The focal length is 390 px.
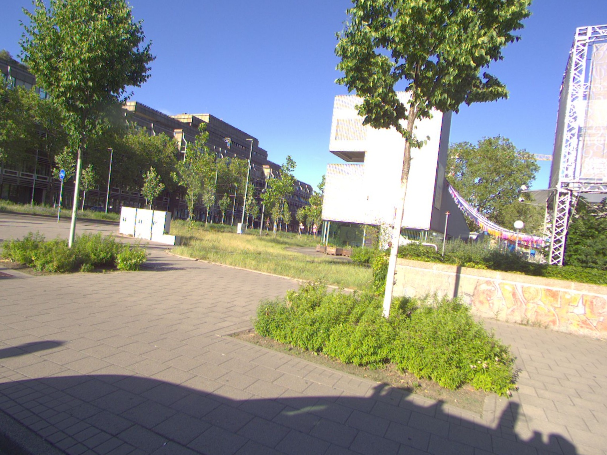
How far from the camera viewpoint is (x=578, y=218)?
15457mm

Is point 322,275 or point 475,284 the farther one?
point 322,275

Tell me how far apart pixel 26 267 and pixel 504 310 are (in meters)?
9.52

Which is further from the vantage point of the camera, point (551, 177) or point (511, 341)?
point (551, 177)

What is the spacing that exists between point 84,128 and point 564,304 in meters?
10.4

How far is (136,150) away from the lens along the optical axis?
72.1m

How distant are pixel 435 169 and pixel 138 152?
55425 millimetres

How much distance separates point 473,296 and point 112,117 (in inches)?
344

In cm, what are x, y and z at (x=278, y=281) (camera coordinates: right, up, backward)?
(-63, -127, -955)

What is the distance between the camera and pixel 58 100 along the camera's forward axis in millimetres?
8146

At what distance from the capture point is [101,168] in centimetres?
6131

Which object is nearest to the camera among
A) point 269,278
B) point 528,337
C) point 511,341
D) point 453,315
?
point 453,315

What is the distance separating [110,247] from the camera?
8677 millimetres

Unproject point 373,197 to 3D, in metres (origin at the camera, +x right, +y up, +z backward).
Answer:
(5.94, 2.41, -34.08)

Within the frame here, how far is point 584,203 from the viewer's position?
50.3 ft

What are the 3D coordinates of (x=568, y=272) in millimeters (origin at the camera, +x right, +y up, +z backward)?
(7931, -1301, -12197)

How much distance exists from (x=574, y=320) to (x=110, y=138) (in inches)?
404

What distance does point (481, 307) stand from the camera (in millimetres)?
8234

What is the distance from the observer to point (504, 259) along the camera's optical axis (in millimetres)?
13199

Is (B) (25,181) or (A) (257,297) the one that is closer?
(A) (257,297)

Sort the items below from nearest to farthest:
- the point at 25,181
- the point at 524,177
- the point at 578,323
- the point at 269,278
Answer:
the point at 578,323 < the point at 269,278 < the point at 25,181 < the point at 524,177

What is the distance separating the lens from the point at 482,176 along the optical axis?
219 feet

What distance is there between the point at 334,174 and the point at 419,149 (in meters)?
30.8
